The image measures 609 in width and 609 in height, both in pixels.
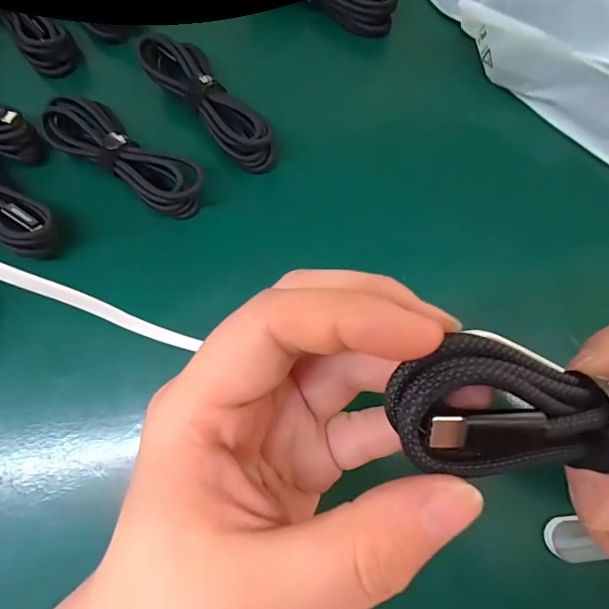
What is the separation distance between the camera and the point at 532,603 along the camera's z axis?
19.2cm

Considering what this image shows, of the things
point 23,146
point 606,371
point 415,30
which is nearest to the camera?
point 606,371

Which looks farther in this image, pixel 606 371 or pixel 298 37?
pixel 298 37

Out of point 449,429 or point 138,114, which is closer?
point 449,429

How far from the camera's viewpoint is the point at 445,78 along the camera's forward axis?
0.294m

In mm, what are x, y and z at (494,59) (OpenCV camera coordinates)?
(124, -160, 261)

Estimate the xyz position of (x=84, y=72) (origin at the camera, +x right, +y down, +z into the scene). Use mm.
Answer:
(-163, -172, 296)

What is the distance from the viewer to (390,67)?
0.303m

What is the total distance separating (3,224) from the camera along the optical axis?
22.5 cm

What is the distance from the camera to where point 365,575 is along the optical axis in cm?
7.8

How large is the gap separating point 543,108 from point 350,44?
0.475ft

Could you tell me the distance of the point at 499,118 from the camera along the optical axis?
0.290m

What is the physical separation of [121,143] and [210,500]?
0.750 ft

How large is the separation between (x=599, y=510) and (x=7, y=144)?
0.334 meters

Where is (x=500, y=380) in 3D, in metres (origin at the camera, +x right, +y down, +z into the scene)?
(0.043, 0.016, 0.087)

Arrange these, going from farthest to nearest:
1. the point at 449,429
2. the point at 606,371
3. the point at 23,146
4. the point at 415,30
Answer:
1. the point at 415,30
2. the point at 23,146
3. the point at 606,371
4. the point at 449,429

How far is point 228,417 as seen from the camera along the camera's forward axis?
93 mm

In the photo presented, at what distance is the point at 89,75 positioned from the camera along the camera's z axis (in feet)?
0.973

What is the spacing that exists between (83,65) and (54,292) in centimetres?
24.6

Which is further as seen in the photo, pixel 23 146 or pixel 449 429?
pixel 23 146

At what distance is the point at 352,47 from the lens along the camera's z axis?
302 mm

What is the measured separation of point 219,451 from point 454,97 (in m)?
0.307

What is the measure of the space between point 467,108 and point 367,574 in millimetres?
315
